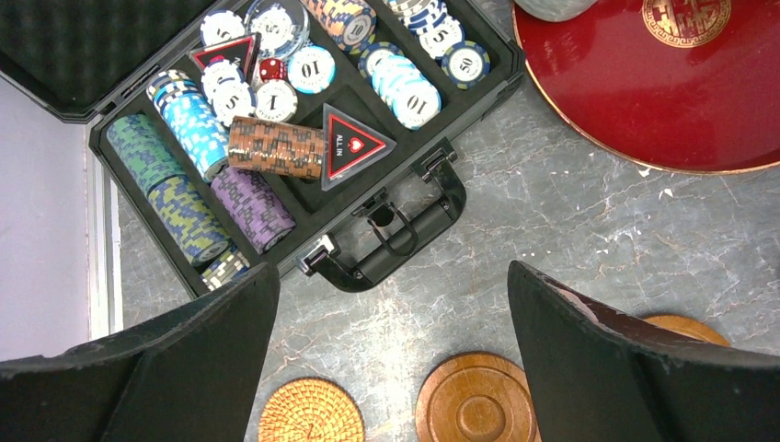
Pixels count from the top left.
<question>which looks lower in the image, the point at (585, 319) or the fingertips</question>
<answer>the point at (585, 319)</answer>
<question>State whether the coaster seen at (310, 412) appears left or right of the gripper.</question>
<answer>left</answer>
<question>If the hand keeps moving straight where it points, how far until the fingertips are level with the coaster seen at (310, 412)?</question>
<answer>1.3 centimetres</answer>
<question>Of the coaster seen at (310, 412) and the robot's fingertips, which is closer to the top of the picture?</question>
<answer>the robot's fingertips</answer>
